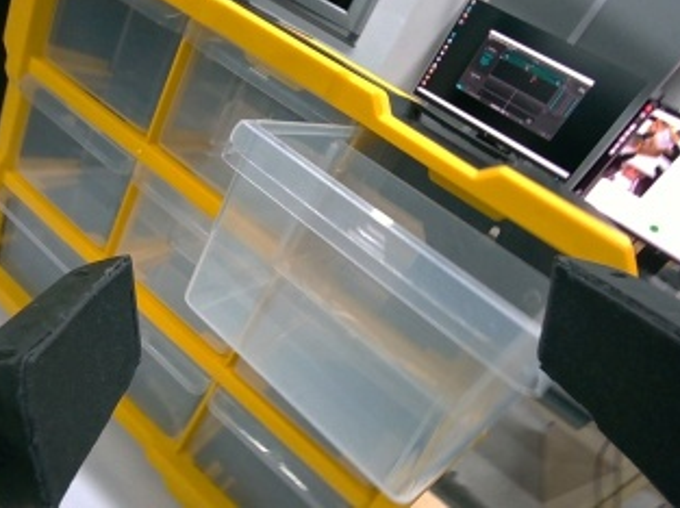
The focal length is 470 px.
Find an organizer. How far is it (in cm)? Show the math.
Location: (379, 337)
Edge pixels: (226, 201), (500, 412)
Span in pixels = √((500 - 226)² + (412 - 201)²) = 346 px
Physical span ≈ 11.1 cm
Distance from the camera = focal length × physical span / span in pixels = 470 × 11.1 / 346 = 15.1 cm
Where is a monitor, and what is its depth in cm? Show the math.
Location: (509, 79)
Edge pixels: (439, 49), (607, 132)
Span in pixels = √((607 - 439)² + (132 - 49)²) = 187 px
Physical span ≈ 59.5 cm
Distance from the camera = focal length × physical span / span in pixels = 470 × 59.5 / 187 = 149.5 cm
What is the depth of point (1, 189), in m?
0.378
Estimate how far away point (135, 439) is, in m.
0.369
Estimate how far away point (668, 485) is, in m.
0.069
